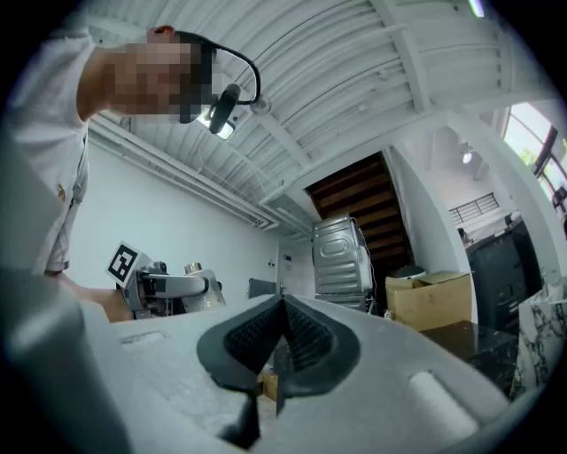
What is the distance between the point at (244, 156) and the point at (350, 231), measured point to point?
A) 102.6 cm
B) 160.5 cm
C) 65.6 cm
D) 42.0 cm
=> B) 160.5 cm
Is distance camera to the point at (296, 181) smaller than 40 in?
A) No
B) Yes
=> A) No
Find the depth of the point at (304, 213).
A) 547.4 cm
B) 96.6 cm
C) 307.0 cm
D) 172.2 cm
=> C) 307.0 cm
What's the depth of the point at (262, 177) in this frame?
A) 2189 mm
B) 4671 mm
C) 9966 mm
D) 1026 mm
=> A) 2189 mm
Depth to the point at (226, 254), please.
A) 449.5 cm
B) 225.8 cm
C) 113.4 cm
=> B) 225.8 cm
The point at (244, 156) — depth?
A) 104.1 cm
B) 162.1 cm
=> B) 162.1 cm
